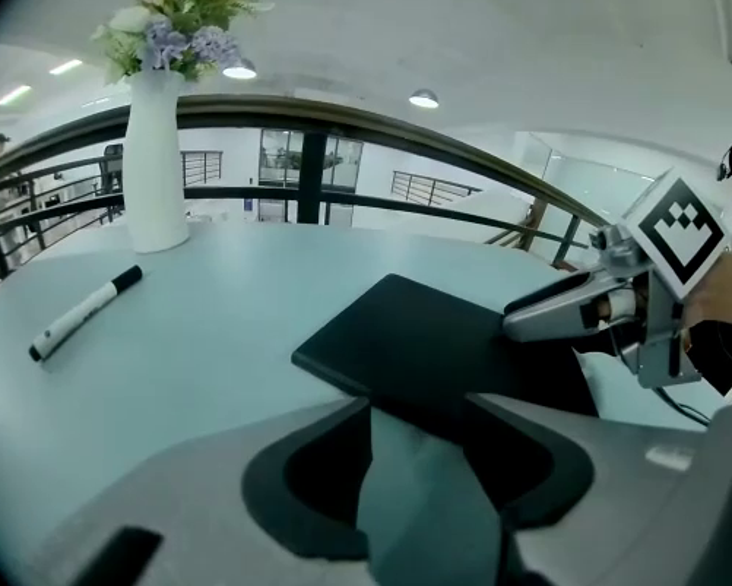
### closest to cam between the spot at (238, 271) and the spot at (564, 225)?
The spot at (238, 271), by the look of it.

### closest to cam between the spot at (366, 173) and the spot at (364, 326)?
The spot at (364, 326), by the look of it.

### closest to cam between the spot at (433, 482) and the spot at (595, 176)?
The spot at (433, 482), by the look of it.

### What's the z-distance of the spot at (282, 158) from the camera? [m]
Its depth is about 6.13 metres.

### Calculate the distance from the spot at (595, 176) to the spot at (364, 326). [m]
Straight line: 5.51 metres.

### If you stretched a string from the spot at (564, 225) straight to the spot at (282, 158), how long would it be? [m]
Roughly 7.56 metres.

